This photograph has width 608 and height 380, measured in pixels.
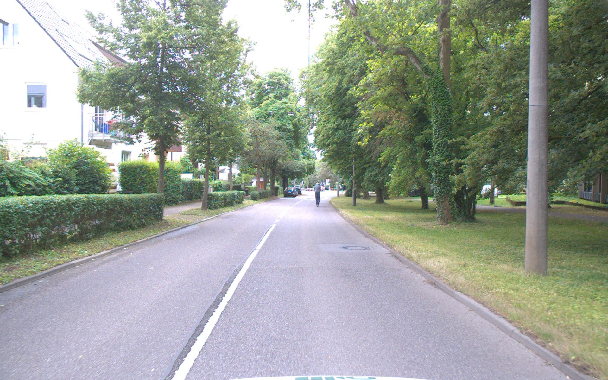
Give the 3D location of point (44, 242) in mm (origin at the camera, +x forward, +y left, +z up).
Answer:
(10634, 5493, -1107)

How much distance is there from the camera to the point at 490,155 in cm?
1317

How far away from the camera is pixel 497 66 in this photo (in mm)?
11399

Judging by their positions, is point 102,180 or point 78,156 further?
point 102,180

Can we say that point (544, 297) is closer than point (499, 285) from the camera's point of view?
Yes

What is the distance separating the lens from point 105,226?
13.7 metres

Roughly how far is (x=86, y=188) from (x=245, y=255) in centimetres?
1173

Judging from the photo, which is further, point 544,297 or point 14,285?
point 14,285

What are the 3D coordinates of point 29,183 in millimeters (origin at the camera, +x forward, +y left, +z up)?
(15215, 8313, 86)

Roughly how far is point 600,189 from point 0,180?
1484 inches

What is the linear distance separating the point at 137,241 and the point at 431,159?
10543 millimetres

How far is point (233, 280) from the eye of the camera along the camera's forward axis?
843 cm

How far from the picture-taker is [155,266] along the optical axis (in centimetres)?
994

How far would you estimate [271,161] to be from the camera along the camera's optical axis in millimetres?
65146

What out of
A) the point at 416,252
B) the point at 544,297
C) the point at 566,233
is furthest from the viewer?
the point at 566,233

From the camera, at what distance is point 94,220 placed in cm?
1308

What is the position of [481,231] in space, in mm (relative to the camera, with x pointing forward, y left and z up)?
(16967, -5717, -1397)

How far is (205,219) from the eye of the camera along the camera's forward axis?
78.4 ft

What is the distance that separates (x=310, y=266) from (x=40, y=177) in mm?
10003

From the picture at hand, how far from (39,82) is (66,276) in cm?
2007

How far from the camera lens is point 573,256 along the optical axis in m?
11.1

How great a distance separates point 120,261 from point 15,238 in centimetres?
219

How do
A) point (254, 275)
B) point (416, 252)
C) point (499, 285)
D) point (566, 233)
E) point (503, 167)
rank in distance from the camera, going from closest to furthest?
point (499, 285) < point (254, 275) < point (416, 252) < point (503, 167) < point (566, 233)
